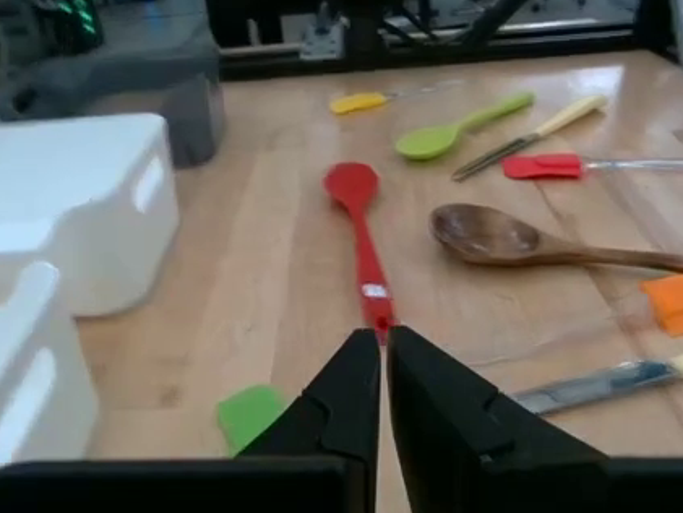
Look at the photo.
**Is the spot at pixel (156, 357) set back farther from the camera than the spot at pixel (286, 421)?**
yes

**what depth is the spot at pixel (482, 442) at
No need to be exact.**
Along the camera's viewing axis, the spot at pixel (482, 442) is 6 cm out.

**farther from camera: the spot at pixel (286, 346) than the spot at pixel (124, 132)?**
no

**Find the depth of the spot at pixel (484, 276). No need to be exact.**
By my estimate, the spot at pixel (484, 276) is 33 cm from the camera.

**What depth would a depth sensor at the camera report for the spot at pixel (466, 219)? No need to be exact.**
The depth of the spot at pixel (466, 219) is 35 cm.

